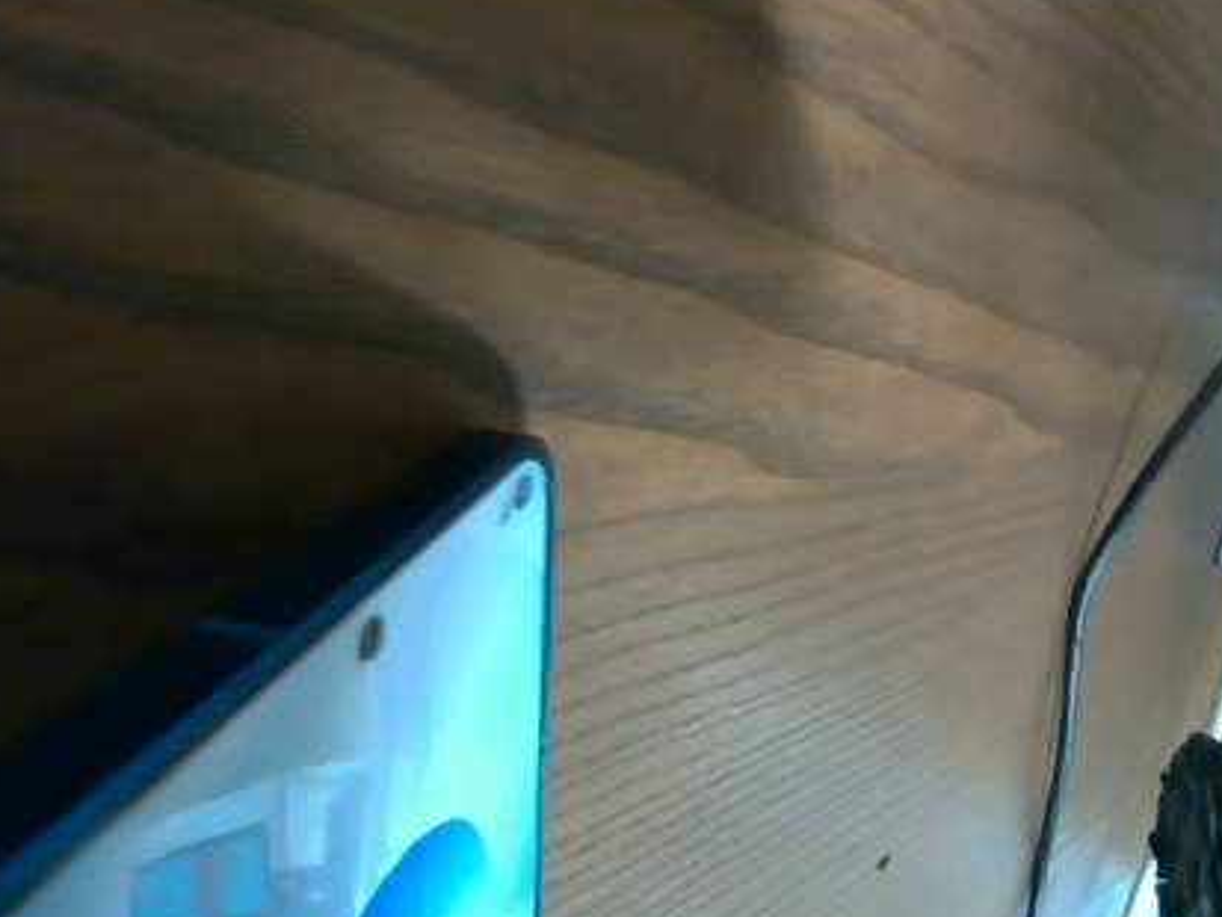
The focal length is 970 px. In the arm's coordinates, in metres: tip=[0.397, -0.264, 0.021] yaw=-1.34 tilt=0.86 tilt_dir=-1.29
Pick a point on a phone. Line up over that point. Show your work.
Phone: pixel (297, 844)
Going straight down, the gripper lands at: (574, 687)
Error right in the image ≈ -0.036 m
Error up in the image ≈ 0.012 m, after correcting for the viewing angle (in raw pixels, the point is below the landing spot)
Image right, in the arm's axes = (cos(yaw), sin(yaw)) = (cos(-1.34), sin(-1.34)) = (0.229, -0.973)
Image up, in the arm's axes = (-sin(yaw), cos(yaw)) = (0.973, 0.229)
Move = error right · image right + error up · image up = -0.036 · (0.229, -0.973) + 0.012 · (0.973, 0.229) = (0.003, 0.038) m
New position = tip + move = (0.397, -0.264) + (0.003, 0.038) = (0.400, -0.226) m
Distance to move = √(0.003² + 0.038²) = 0.038 m
Lined up to begin with (within 0.02 m)? 0.038 ≥ 0.02, so no
